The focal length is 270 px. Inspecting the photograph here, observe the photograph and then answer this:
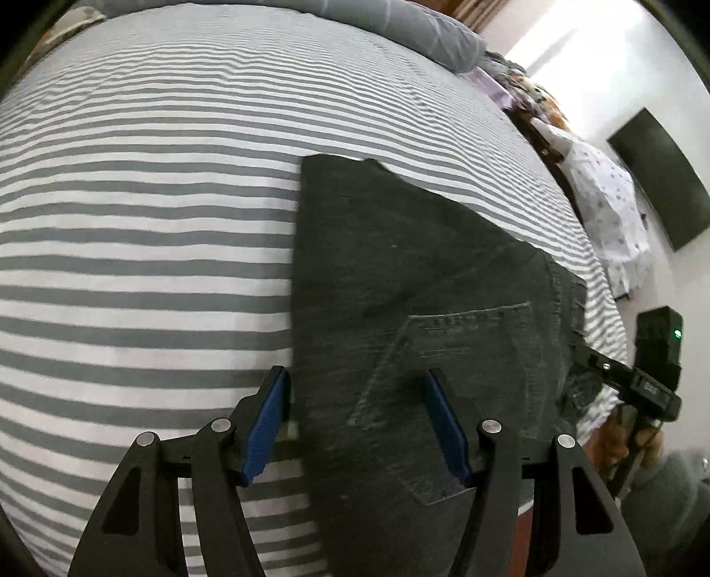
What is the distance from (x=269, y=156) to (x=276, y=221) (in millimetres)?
56

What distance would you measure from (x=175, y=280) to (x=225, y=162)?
0.270ft

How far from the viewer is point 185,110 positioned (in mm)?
139

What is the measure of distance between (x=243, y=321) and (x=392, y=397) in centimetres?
7.1

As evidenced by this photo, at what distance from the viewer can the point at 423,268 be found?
0.14 m

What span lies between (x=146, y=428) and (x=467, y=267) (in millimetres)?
177

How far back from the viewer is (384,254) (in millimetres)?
134

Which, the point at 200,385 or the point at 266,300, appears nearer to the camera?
the point at 200,385

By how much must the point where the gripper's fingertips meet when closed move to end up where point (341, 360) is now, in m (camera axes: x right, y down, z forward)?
(-0.006, -0.010, -0.020)

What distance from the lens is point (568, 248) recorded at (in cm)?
38.8

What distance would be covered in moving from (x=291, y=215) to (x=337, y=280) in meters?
0.05

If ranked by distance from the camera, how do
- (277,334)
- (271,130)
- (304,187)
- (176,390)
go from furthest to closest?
(271,130) → (304,187) → (277,334) → (176,390)

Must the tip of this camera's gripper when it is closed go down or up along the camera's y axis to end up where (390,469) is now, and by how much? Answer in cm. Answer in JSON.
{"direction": "down", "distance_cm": 3.7}

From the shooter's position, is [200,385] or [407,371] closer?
[200,385]

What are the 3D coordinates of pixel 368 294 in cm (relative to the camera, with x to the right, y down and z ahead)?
(0.5, -0.2, 12.4)

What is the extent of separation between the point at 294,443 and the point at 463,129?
0.47 meters

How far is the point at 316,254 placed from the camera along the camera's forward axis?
125mm

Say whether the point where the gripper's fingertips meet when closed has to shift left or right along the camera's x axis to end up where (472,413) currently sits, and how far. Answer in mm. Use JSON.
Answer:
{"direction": "right", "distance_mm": 38}

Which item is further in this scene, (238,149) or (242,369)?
(238,149)

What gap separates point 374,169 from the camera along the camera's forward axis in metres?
0.16

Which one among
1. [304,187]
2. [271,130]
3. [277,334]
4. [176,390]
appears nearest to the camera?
[176,390]

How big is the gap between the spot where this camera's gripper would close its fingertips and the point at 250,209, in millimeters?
100

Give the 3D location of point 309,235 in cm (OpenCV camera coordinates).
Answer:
(-2.3, -3.1, 12.9)

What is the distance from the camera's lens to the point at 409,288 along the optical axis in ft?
0.43

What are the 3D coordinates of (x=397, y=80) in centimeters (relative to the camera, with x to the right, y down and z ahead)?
(6.7, -35.8, 33.9)

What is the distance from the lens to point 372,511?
89 mm

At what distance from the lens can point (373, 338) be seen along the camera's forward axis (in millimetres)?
117
